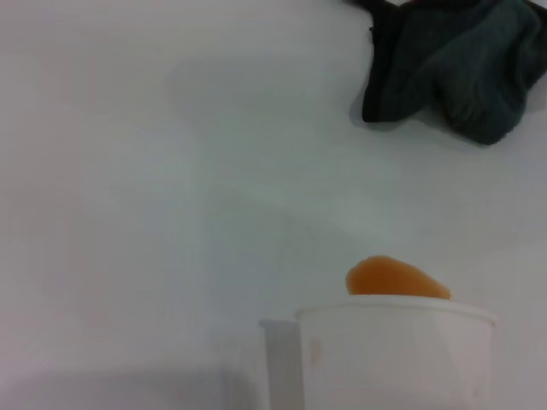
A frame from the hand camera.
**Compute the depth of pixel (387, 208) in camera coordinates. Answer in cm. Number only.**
26

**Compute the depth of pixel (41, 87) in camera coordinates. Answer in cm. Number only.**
28

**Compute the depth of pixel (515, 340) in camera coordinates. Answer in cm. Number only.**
24

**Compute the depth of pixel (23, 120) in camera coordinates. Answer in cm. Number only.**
27

